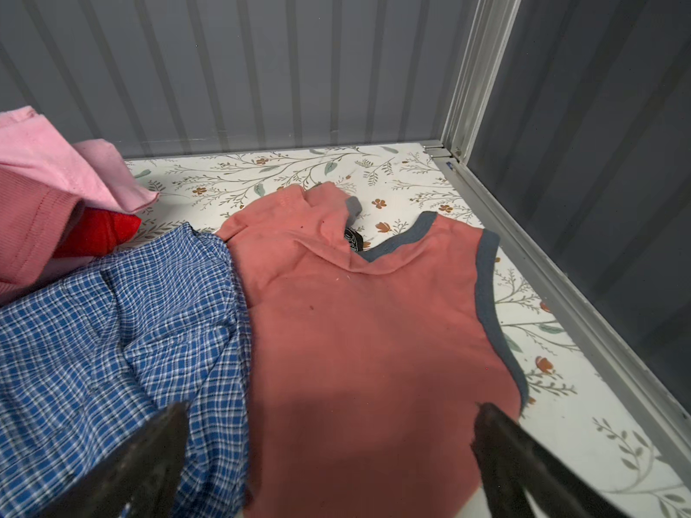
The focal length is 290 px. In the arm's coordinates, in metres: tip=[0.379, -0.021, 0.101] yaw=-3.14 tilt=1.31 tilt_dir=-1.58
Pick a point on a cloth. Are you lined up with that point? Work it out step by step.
Cloth: pixel (31, 428)
Spot straight below the gripper: (325, 478)
Gap right in the image ≈ -0.152 m
Gap up in the image ≈ 0.019 m
Image right, in the arm's axes = (cos(yaw), sin(yaw)) = (cos(-3.14), sin(-3.14)) = (-1.000, -0.002)
Image up, in the arm's axes = (-sin(yaw), cos(yaw)) = (0.002, -1.000)
Move = gap right × image right + gap up × image up = -0.152 × (-1.000, -0.002) + 0.019 × (0.002, -1.000) = (0.152, -0.019) m
New position = tip + move = (0.379, -0.021) + (0.152, -0.019) = (0.531, -0.040) m
Distance to move = √(0.152² + (-0.019)²) = 0.153 m
Lined up (within 0.02 m)? 0.153 ≥ 0.02, so no
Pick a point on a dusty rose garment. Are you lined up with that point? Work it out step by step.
Dusty rose garment: pixel (377, 364)
Spot straight below the gripper: (325, 478)
Gap right in the image ≈ 0.031 m
Gap up in the image ≈ 0.054 m
Image right, in the arm's axes = (cos(yaw), sin(yaw)) = (cos(-3.14), sin(-3.14)) = (-1.000, -0.002)
Image up, in the arm's axes = (-sin(yaw), cos(yaw)) = (0.002, -1.000)
Move = gap right × image right + gap up × image up = 0.031 × (-1.000, -0.002) + 0.054 × (0.002, -1.000) = (-0.031, -0.054) m
New position = tip + move = (0.379, -0.021) + (-0.031, -0.054) = (0.348, -0.075) m
Distance to move = √((-0.031)² + (-0.054)²) = 0.062 m
Lined up (within 0.02 m)? 0.062 ≥ 0.02, so no
